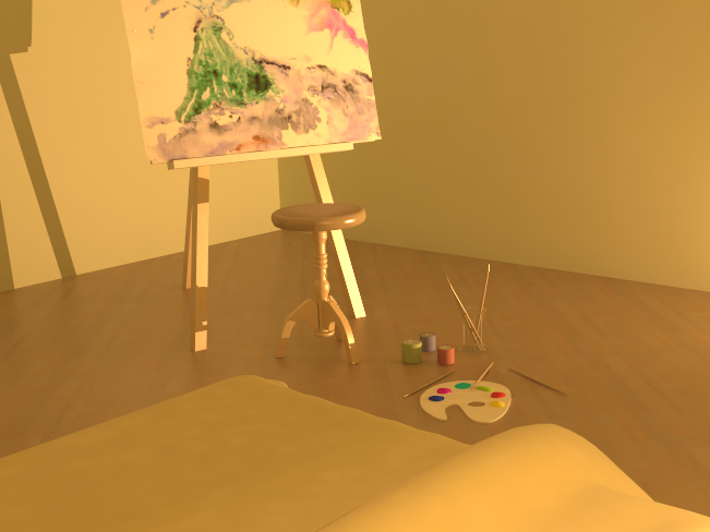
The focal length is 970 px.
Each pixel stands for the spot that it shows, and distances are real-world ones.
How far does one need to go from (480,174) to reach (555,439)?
352 cm

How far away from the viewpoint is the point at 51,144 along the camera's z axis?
4.93 meters

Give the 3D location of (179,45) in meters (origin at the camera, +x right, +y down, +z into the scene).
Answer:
(-0.67, -0.84, 3.68)

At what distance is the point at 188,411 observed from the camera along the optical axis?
1960 millimetres

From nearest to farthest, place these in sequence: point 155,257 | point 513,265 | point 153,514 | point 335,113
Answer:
1. point 153,514
2. point 335,113
3. point 513,265
4. point 155,257

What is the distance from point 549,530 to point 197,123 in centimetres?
261

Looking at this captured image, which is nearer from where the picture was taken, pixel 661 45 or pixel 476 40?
pixel 661 45

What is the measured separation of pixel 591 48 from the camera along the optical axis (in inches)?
178

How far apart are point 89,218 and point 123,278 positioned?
16.2 inches

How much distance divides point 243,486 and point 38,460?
0.41 meters

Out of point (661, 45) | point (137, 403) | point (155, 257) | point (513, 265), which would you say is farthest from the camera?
point (155, 257)

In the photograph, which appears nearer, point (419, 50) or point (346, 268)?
point (346, 268)

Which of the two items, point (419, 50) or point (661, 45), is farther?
point (419, 50)

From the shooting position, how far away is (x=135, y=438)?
182cm

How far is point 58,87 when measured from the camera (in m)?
4.92

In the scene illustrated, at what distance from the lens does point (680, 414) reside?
298 cm

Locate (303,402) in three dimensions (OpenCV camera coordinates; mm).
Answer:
(-105, 280, 1971)

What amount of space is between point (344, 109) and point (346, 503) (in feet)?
8.88

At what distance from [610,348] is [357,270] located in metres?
1.68

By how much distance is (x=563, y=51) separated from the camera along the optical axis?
15.2ft

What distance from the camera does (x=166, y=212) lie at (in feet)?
18.1

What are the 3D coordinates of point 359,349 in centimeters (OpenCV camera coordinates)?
(2, 32, 371)

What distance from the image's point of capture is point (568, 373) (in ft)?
11.1
